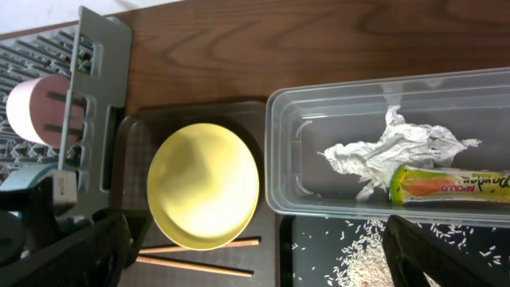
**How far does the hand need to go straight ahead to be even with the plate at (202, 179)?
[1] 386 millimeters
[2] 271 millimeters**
[2] 271 millimeters

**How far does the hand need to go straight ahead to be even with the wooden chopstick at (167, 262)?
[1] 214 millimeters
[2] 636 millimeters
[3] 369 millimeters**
[1] 214 millimeters

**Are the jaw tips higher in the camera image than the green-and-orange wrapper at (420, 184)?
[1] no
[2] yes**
[1] no

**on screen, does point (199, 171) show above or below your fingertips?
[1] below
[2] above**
[2] above

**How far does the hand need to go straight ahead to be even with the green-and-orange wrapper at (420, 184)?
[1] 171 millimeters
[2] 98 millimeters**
[1] 171 millimeters

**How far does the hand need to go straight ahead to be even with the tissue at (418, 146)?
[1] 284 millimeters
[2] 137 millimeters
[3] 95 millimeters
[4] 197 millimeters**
[4] 197 millimeters

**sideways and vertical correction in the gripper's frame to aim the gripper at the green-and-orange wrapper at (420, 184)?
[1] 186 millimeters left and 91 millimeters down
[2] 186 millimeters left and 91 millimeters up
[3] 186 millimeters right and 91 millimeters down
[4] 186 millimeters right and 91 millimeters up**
[3] 186 millimeters right and 91 millimeters down

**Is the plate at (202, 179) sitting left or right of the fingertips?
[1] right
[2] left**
[2] left

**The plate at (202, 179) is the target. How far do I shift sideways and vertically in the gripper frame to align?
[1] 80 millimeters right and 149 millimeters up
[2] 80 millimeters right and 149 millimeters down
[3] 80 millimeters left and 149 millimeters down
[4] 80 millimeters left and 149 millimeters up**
[3] 80 millimeters left and 149 millimeters down

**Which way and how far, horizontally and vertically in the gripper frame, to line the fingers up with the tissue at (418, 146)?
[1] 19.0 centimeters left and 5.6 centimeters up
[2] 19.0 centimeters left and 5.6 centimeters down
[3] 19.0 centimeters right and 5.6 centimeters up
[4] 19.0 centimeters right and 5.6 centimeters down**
[4] 19.0 centimeters right and 5.6 centimeters down

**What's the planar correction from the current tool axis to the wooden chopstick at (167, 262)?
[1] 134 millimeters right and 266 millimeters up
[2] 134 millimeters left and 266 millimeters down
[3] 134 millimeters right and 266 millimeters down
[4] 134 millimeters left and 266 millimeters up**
[2] 134 millimeters left and 266 millimeters down

